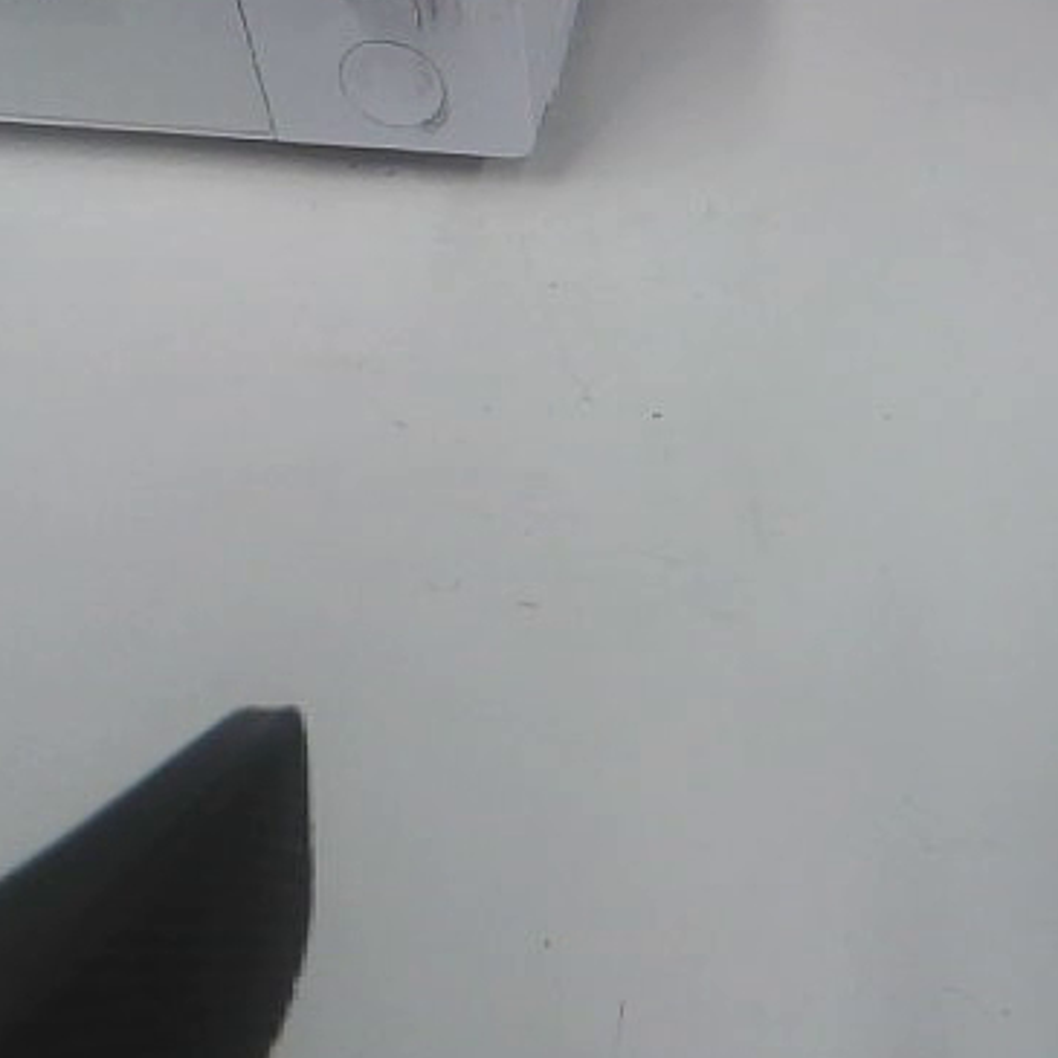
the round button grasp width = 34 mm
